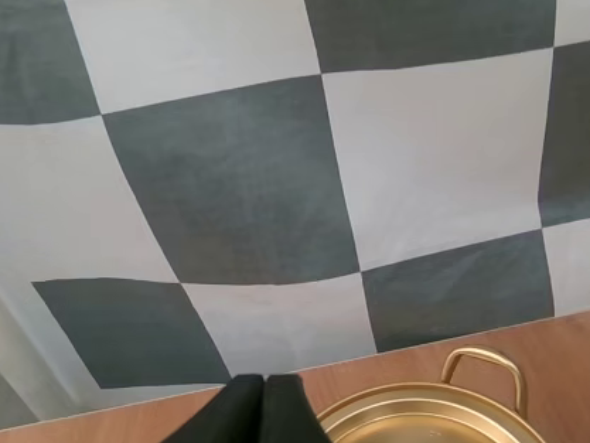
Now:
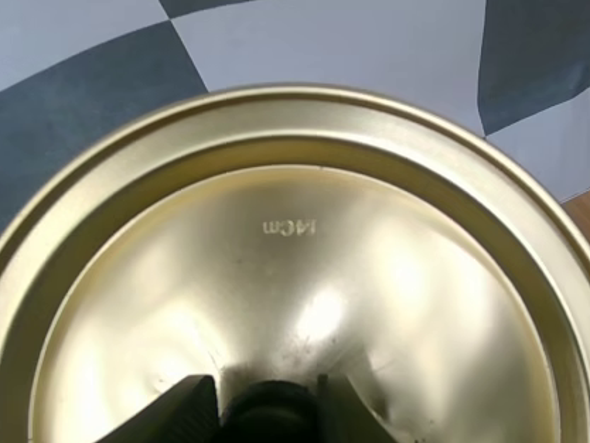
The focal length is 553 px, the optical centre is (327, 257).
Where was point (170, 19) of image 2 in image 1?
[321, 73]
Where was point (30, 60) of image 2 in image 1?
[223, 79]
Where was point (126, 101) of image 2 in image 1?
[274, 124]
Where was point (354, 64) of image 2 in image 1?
[442, 135]
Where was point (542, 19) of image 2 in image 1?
out of view
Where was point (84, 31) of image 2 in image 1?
[263, 69]
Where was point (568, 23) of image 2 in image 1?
out of view
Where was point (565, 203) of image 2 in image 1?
out of view
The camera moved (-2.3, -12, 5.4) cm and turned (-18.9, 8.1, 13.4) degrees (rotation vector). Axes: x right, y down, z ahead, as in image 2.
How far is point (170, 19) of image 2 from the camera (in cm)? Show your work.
Match in image 1: (321, 73)
Lens distortion: small
With the camera's turn undone = (321, 73) rotated by (18.9, -8.1, -13.4) degrees = (157, -150)
Disparity in y = -150 - 19 = -169 px
Pixels from centre = -150 - 257 = -407 px
Depth = (focal length * move down - pixels from centre * move ahead) / disparity = (553 * (-12) - (-407) * 5.4) / (-169) = (-6636 - (-2197.8)) / (-169) = -4438.2 / (-169) = 26.3 cm
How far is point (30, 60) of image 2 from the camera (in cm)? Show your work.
Match in image 1: (223, 79)
Lens distortion: small
With the camera's turn undone = (223, 79) rotated by (18.9, -8.1, -13.4) degrees = (39, -120)
Disparity in y = -120 - 60 = -180 px
Pixels from centre = -120 - 257 = -377 px
Depth = (focal length * move down - pixels from centre * move ahead) / disparity = (553 * (-12) - (-377) * 5.4) / (-180) = (-6636 - (-2035.8)) / (-180) = -4600.2 / (-180) = 25.6 cm
